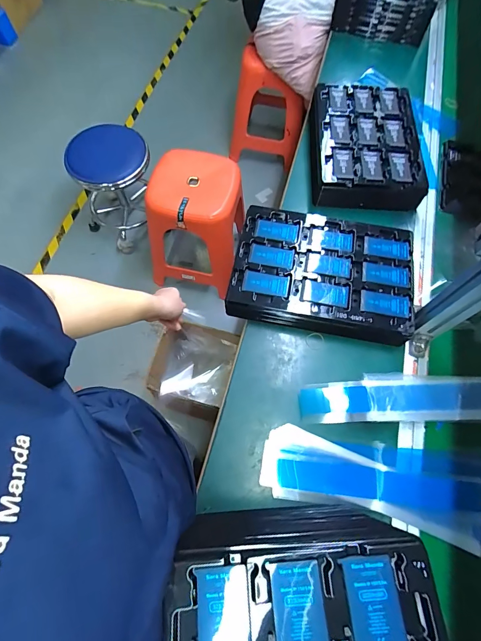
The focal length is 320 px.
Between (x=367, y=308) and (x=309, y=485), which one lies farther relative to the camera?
(x=367, y=308)

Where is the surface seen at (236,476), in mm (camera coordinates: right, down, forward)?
(-6, 248, 508)

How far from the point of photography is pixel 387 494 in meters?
0.498

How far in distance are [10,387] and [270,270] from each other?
0.492m

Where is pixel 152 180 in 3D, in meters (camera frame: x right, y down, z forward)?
(-0.294, -0.469, 1.087)

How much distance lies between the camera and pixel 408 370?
23.08 inches

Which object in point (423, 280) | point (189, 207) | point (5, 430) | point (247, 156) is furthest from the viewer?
point (247, 156)

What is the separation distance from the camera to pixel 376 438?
534 mm

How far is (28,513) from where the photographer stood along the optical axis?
15.3 centimetres

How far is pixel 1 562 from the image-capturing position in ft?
0.459

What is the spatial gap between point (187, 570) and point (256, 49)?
5.387 ft

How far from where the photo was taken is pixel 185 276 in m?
1.315

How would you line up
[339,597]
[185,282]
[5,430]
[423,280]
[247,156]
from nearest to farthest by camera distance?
[5,430], [339,597], [423,280], [185,282], [247,156]

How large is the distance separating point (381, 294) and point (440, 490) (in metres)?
0.327

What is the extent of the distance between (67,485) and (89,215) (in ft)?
4.905

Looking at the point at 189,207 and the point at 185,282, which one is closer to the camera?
the point at 189,207

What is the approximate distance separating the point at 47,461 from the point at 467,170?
3.257 feet

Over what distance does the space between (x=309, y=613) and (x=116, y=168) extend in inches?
53.42

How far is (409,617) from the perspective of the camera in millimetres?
272

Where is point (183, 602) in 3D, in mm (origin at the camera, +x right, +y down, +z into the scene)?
(-47, 233, 263)

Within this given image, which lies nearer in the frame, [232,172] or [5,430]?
[5,430]

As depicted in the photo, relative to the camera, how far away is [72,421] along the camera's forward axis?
201mm

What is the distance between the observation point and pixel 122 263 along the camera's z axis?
1.464 m
